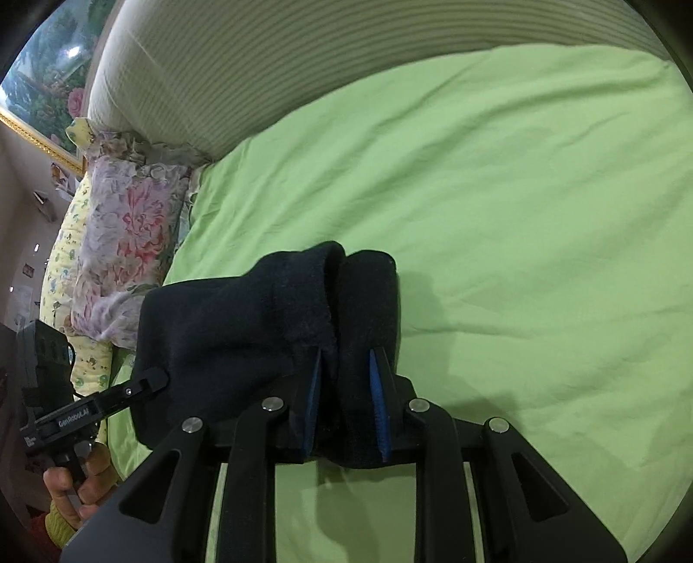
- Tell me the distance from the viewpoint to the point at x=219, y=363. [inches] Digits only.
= 5.3
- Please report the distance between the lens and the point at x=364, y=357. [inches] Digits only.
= 4.7
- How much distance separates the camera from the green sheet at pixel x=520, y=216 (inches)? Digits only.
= 5.1
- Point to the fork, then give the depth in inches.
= Not in view
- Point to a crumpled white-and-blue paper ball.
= Not in this picture
